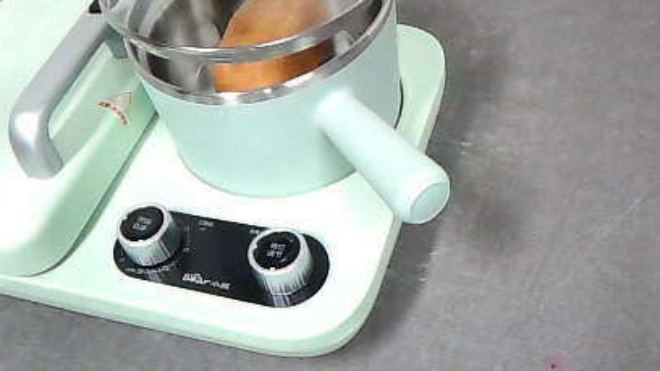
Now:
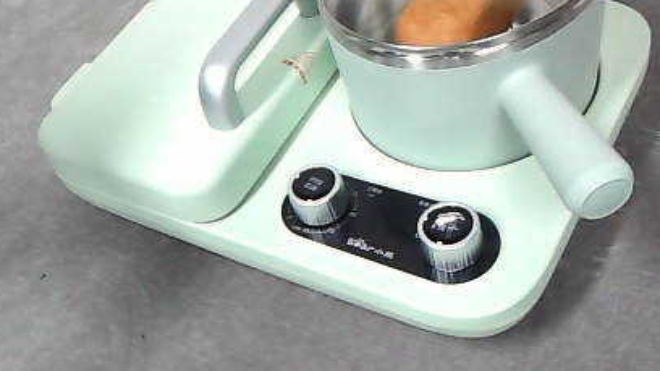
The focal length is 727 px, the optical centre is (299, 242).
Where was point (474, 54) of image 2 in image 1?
[285, 85]
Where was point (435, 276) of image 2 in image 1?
[272, 301]
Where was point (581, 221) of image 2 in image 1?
[404, 229]
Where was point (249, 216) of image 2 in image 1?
[81, 263]
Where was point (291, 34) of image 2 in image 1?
[106, 76]
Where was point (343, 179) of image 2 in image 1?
[172, 215]
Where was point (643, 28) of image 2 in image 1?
[436, 48]
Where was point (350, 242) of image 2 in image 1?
[186, 277]
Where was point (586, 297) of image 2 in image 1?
[415, 302]
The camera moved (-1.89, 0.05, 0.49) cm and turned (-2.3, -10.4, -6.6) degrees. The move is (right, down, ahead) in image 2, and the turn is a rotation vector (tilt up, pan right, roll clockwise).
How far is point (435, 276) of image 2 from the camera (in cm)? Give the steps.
In image 1: (272, 301)
Lens distortion: small
Without the rotation = (272, 301) rotated by (2.3, 10.4, 6.6) degrees = (399, 276)
Disparity in x = 399 - 435 = -36 px
Pixels from centre = 399 - 299 = 100 px
Depth = (focal length * move right - pixels from centre * move ahead) / disparity = (727 * (-1.89) - 100 * 0.49) / (-36) = (-1374.03 - 49) / (-36) = -1423.03 / (-36) = 39.5 cm
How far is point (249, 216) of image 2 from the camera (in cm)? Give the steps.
In image 1: (81, 263)
Lens distortion: small
Without the rotation = (81, 263) rotated by (2.3, 10.4, 6.6) degrees = (219, 217)
Disparity in x = 219 - 249 = -30 px
Pixels from centre = 219 - 299 = -80 px
Depth = (focal length * move right - pixels from centre * move ahead) / disparity = (727 * (-1.89) - (-80) * 0.49) / (-30) = (-1374.03 - (-39.2)) / (-30) = -1334.83 / (-30) = 44.5 cm
